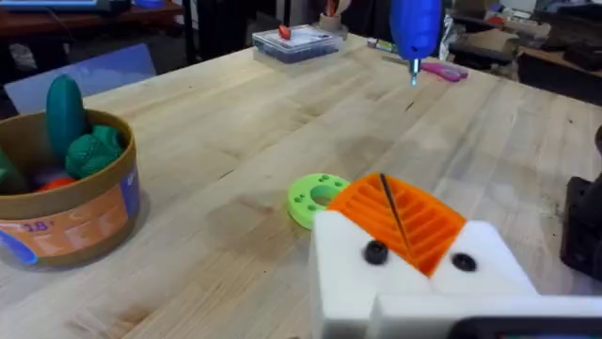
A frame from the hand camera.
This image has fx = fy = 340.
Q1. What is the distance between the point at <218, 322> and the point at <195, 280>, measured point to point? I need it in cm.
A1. 4.9

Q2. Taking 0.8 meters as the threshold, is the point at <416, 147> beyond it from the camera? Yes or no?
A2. no

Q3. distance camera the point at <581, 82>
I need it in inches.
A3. 47.0

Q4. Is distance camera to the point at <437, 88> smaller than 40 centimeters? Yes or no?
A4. no

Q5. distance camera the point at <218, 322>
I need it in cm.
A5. 29.1

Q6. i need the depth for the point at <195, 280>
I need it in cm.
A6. 32.1

